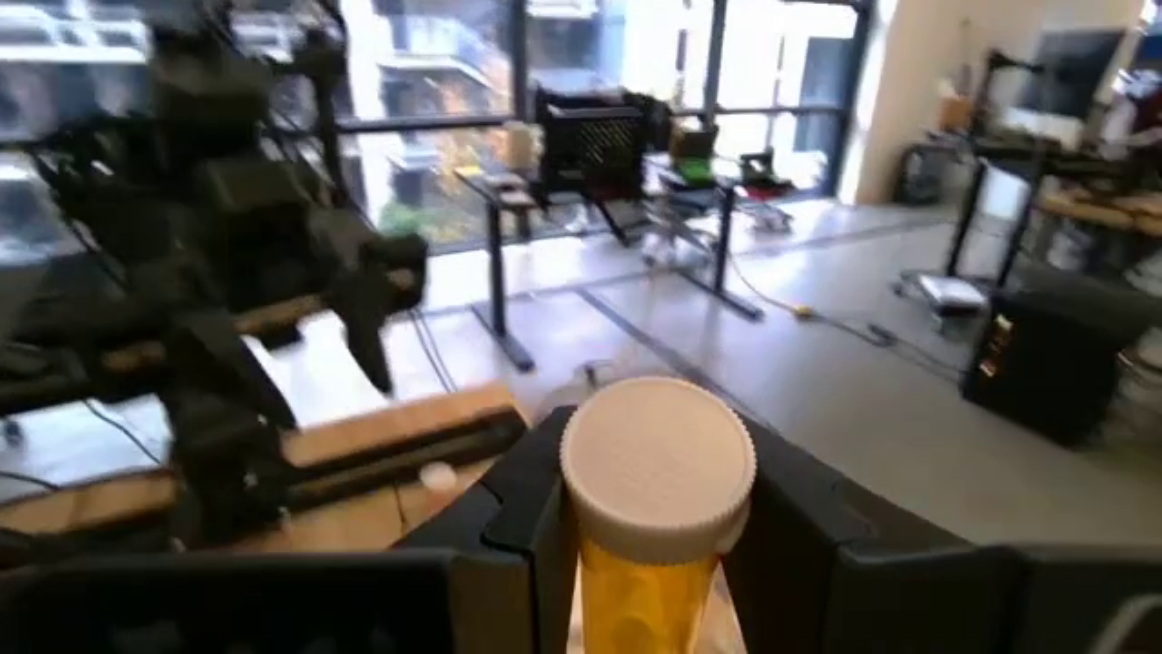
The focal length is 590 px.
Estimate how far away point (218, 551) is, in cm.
66.1
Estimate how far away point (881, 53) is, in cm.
460.7
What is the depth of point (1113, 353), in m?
2.072
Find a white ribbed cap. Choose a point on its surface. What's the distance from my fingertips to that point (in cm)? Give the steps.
Where the fingertips would meet: at (649, 426), depth ≈ 10.9 cm
White ribbed cap: at (658, 476), depth ≈ 7.6 cm
Ahead = object depth − fingertip depth = 7.6 − 10.9 = -3.3 cm
Right of the fingertips ≈ -0.2 cm
Down from the fingertips ≈ 0.1 cm
Distance = √(ahead² + right² + down²) = √((-3.3)² + (-0.2)² + 0.1²) = 3.3 cm
